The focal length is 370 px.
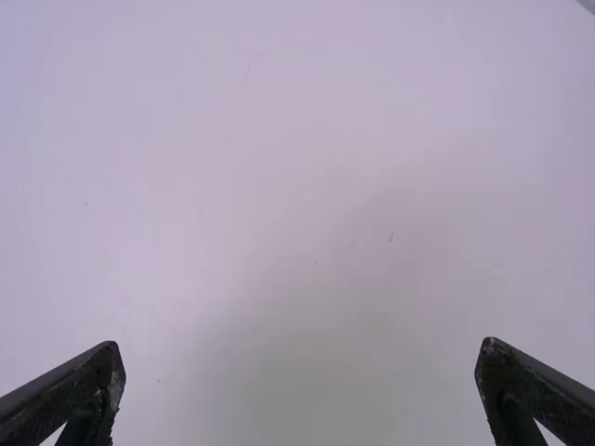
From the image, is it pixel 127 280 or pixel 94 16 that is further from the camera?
pixel 94 16

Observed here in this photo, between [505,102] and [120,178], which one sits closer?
[120,178]

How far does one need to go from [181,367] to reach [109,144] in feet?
0.402

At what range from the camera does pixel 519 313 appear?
195 millimetres

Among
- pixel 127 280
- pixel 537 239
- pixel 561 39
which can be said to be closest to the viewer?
pixel 127 280

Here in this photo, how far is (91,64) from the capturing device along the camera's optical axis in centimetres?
20.1

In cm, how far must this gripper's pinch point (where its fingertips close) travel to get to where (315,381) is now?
9.6

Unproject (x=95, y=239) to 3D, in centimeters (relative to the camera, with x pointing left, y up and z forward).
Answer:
(10.4, -0.6, 18.4)

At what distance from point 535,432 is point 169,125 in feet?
0.651

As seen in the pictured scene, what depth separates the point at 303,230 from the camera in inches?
7.64

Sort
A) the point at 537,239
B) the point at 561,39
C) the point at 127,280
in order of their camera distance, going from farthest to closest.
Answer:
the point at 561,39 > the point at 537,239 > the point at 127,280

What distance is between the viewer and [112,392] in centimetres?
9.0

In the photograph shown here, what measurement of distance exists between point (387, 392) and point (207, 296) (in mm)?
102

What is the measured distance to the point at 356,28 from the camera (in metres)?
0.219

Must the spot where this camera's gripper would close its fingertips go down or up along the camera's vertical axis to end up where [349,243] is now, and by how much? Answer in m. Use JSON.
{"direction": "up", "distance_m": 0.026}

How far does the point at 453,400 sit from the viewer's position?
0.184 m

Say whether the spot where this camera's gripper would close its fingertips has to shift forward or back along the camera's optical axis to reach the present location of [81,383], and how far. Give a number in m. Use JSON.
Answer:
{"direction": "back", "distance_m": 0.017}

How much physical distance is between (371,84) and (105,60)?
15.2cm

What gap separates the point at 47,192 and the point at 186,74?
97 mm

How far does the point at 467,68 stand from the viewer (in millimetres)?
221

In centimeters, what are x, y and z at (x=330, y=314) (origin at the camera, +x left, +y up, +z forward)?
(-1.6, -4.5, 18.7)

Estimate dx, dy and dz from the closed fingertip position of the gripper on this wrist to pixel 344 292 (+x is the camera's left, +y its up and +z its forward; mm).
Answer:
(-23, 1, 95)

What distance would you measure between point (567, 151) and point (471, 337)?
12.7 centimetres

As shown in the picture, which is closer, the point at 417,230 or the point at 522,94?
the point at 417,230

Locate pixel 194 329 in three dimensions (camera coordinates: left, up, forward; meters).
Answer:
(0.052, -0.051, 0.180)

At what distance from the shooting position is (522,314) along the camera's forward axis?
19.5 cm

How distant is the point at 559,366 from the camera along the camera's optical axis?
191 millimetres
